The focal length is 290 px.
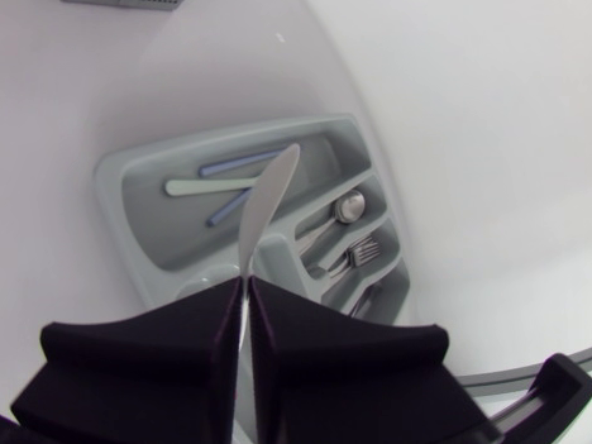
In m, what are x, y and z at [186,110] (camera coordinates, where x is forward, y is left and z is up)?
(0.236, 0.098, 0.103)

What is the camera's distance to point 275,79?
37.0 centimetres

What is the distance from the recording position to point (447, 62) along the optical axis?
0.521 m

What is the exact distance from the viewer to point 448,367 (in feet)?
2.422

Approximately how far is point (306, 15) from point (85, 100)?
62.2cm

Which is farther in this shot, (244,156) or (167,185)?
(244,156)

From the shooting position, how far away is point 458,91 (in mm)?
534

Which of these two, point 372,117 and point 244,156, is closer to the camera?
point 244,156

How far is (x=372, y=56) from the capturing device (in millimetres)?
610

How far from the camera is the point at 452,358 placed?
2.378ft

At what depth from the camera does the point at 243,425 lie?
0.201m

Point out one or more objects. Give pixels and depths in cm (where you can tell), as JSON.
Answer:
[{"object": "grey organizer", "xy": [114, 211], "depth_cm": 13.9}, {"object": "silver knife", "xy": [263, 203]}, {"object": "spoon", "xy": [348, 206], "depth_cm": 38.9}, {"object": "fork", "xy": [359, 253], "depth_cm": 39.8}, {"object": "pale green utensil", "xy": [197, 186], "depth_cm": 22.1}]

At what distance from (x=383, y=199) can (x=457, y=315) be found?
20.74 inches

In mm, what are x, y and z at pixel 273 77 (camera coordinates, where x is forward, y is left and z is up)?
(366, 26, 201)

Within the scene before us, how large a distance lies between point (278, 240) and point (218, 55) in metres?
0.231

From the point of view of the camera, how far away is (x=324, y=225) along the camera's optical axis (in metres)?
0.354

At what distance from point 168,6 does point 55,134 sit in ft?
0.654

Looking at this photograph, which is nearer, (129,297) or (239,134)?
(129,297)
